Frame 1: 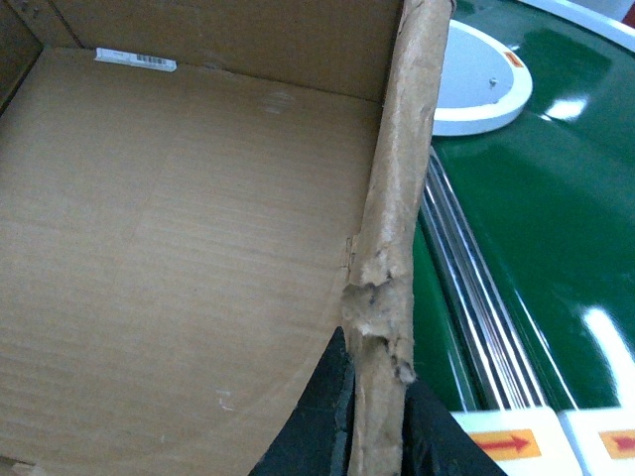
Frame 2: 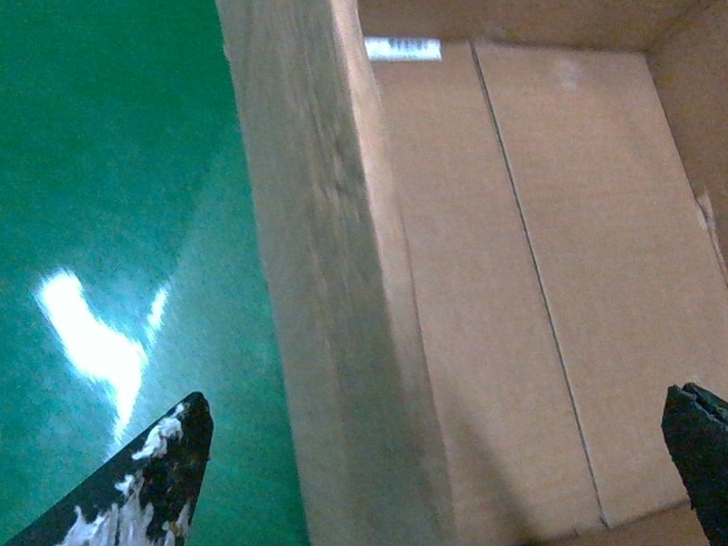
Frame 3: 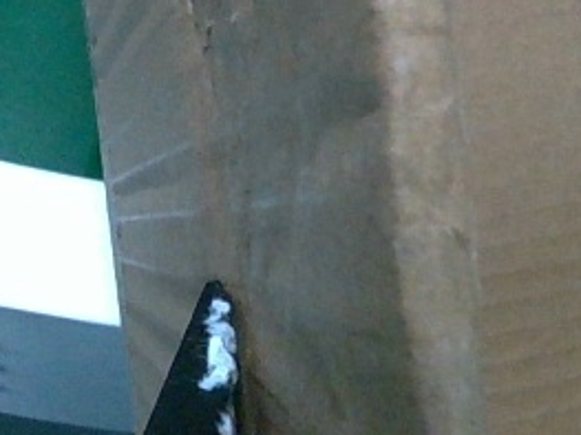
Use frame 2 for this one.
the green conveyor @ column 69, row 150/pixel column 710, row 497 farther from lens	The green conveyor @ column 69, row 150.
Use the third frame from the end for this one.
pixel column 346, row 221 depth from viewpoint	27.9 centimeters.
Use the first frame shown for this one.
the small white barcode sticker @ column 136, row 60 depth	32.7 centimeters.
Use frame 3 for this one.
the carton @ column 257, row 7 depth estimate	7.2 centimeters.
